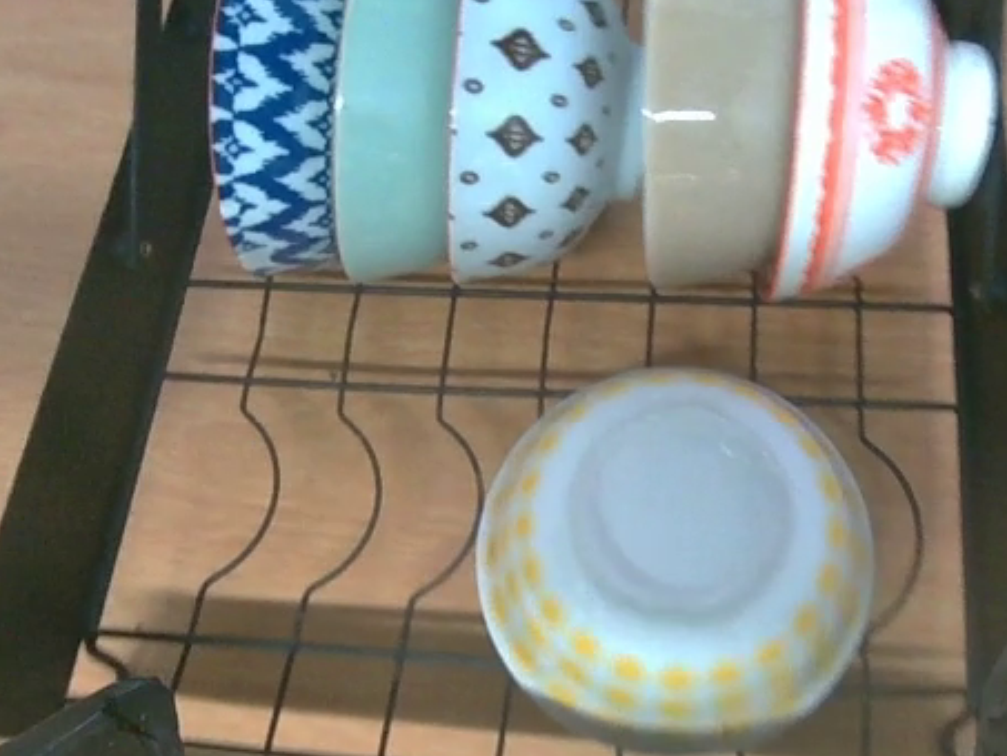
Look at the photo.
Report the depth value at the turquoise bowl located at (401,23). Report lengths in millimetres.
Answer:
236 mm
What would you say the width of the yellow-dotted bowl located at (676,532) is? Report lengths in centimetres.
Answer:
11.2 cm
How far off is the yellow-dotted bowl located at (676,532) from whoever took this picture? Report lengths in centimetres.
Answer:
22.4 cm
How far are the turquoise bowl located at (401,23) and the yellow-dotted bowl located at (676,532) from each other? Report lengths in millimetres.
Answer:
155 mm
